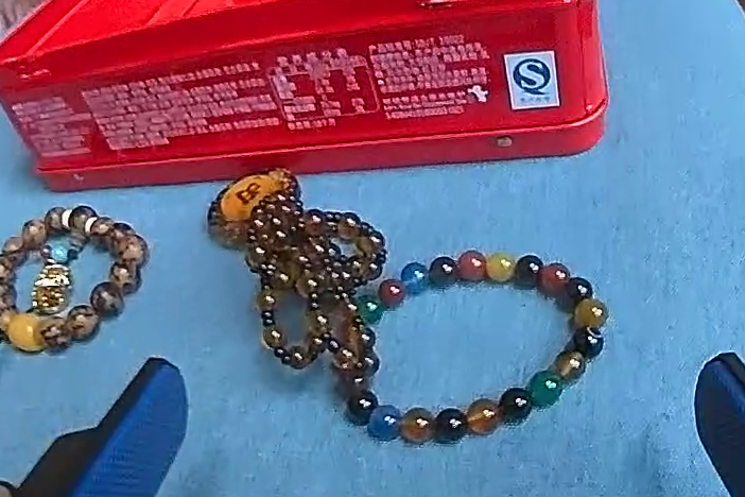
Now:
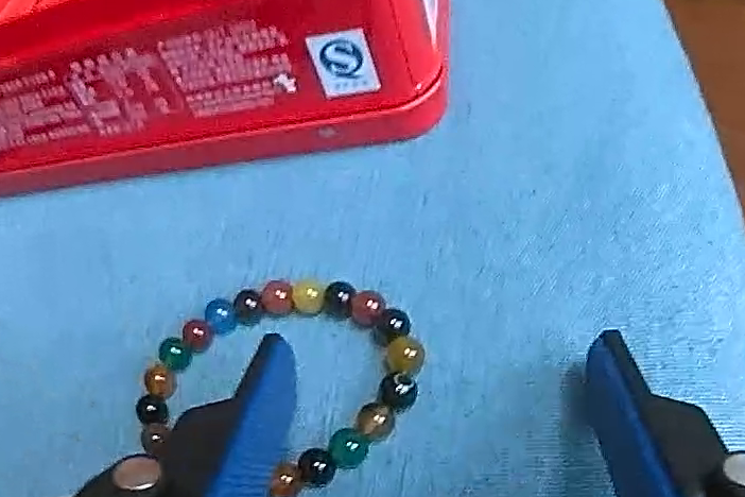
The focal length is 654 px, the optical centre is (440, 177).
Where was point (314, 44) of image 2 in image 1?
[511, 60]
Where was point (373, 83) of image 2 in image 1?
[554, 100]
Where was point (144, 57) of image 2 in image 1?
[353, 58]
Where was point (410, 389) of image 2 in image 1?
[598, 341]
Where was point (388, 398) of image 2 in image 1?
[581, 347]
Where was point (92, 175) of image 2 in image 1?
[268, 168]
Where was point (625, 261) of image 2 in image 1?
out of view
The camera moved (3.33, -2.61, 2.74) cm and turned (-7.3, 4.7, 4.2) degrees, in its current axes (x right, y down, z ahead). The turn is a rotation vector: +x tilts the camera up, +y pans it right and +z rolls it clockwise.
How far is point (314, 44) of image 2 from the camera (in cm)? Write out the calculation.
Match in image 1: (511, 60)
Lens distortion: small
Corrected for the turn = (511, 60) rotated by (7.3, -4.7, -4.2) degrees = (446, -31)
Shift in x = 446 - 314 = 132 px
Pixels from centre = 446 - 440 = 6 px
Depth = (focal length * move right - pixels from centre * move ahead) / shift = (654 * 3.33 - 6 * 2.74) / 132 = (2177.82 - 16.44) / 132 = 2161.38 / 132 = 16.4 cm
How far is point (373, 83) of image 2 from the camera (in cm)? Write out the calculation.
Match in image 1: (554, 100)
Lens distortion: small
Corrected for the turn = (554, 100) rotated by (7.3, -4.7, -4.2) degrees = (492, 9)
Shift in x = 492 - 373 = 119 px
Pixels from centre = 492 - 440 = 52 px
Depth = (focal length * move right - pixels from centre * move ahead) / shift = (654 * 3.33 - 52 * 2.74) / 119 = (2177.82 - 142.48) / 119 = 2035.34 / 119 = 17.1 cm
